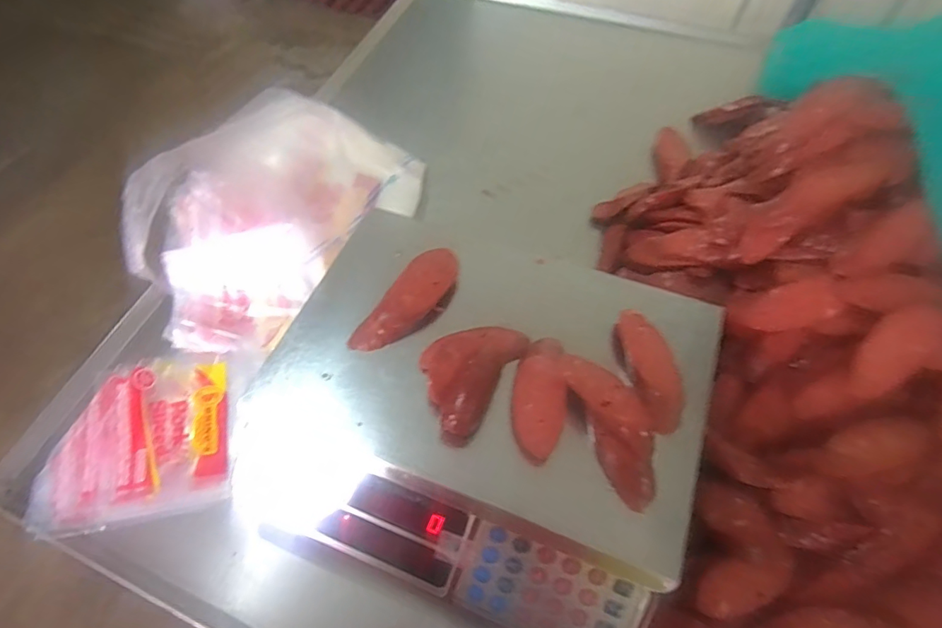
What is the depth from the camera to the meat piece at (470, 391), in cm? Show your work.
Edge pixels: (515, 330), (445, 443)
Actual size across the line of sight ≈ 10.8 cm
Size in pixels = √((515 − 445)² + (443 − 330)²) = 133 px
Focal length ≈ 500 px
Depth = focal length × actual size ÷ size in pixels = 500 × 10.8 ÷ 133 = 40.6 cm
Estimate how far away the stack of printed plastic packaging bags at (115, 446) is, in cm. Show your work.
Edge pixels: (34, 482), (229, 482)
Actual size across the line of sight ≈ 20.0 cm
Size in pixels = 229 − 34 = 195 px
Depth = focal length × actual size ÷ size in pixels = 500 × 20.0 ÷ 195 = 51.3 cm
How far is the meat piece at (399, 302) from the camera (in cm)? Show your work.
Edge pixels: (449, 249), (366, 351)
Actual size across the line of sight ≈ 11.6 cm
Size in pixels = √((449 − 366)² + (351 − 249)²) = 132 px
Depth = focal length × actual size ÷ size in pixels = 500 × 11.6 ÷ 132 = 43.9 cm
